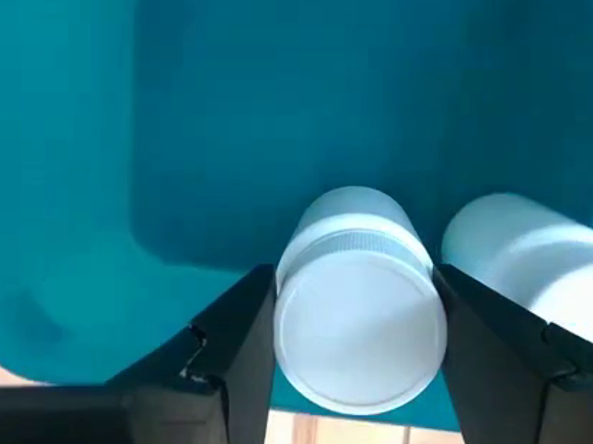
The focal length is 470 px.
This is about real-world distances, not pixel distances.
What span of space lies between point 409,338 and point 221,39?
0.394 feet

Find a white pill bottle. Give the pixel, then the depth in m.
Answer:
(362,332), 0.094 m

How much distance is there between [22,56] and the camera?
0.118 m

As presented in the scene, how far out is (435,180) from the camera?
0.536ft

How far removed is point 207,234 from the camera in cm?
17.7

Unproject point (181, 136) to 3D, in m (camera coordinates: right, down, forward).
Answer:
(-0.041, -0.031, 0.170)

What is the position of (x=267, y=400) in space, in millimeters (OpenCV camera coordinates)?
(-5, 34, 91)

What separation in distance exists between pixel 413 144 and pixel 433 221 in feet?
0.092

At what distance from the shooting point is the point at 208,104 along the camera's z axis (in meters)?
0.167

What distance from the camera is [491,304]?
0.081 metres

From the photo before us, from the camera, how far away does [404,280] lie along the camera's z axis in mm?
92

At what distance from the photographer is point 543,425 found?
6.1cm

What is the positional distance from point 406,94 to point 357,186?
1.41 inches

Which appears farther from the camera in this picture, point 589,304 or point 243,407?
point 589,304

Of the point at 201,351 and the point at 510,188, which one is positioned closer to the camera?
the point at 201,351

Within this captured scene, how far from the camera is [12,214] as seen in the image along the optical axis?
121 millimetres

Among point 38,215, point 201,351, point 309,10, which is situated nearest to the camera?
point 201,351

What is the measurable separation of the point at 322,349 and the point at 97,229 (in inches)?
3.87
